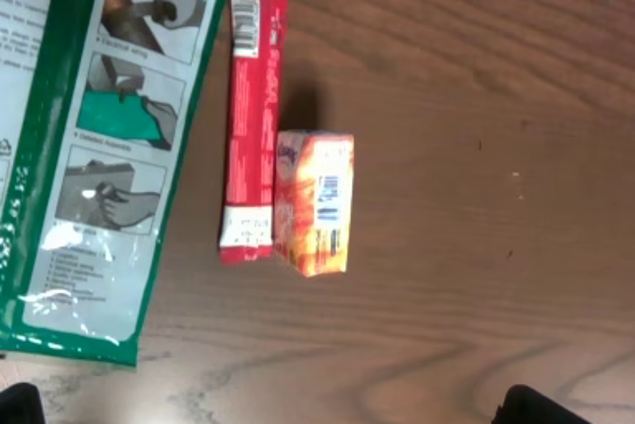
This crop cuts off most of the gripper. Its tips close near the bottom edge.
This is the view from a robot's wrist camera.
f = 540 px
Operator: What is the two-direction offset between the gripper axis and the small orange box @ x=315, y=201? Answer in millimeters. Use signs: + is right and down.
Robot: 26, 40
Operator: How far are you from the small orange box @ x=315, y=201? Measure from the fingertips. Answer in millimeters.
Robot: 191
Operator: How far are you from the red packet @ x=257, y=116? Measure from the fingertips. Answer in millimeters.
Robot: 228
